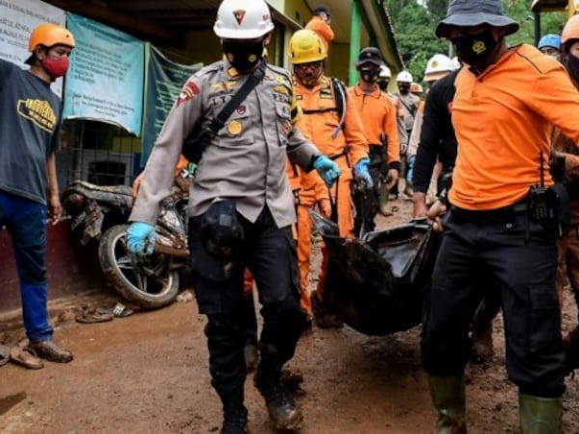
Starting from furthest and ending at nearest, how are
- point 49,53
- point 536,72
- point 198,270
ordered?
1. point 49,53
2. point 198,270
3. point 536,72

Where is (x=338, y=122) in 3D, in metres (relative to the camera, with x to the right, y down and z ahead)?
(0.39, -0.75, 5.00)

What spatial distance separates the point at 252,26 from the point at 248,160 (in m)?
0.64

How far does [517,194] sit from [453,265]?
0.41 metres

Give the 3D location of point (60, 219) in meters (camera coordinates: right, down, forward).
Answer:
(-1.93, 0.02, 5.48)

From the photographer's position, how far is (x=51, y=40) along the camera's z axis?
4406 millimetres

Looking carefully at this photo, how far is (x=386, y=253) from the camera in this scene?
4194 millimetres

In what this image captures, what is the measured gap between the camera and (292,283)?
10.2 ft

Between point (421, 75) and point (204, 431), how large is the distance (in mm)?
29214

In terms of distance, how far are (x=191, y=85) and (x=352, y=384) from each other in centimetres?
202

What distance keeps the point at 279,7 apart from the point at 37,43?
5.78 m

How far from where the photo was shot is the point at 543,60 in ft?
8.32

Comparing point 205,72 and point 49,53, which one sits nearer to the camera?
point 205,72

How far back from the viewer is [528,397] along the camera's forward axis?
252cm

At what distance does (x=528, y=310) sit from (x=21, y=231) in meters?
3.26

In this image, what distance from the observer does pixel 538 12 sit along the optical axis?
28.7ft

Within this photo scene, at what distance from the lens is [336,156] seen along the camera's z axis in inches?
196

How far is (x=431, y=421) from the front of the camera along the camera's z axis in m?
3.33

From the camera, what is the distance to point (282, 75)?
11.0 feet

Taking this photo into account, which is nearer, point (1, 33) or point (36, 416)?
point (36, 416)

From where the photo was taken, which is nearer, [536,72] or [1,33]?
[536,72]

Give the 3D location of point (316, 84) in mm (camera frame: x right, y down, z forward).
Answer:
(215, -1052, 5062)

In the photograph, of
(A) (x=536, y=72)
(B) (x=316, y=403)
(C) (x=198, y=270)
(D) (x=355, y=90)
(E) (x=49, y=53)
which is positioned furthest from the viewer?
(D) (x=355, y=90)
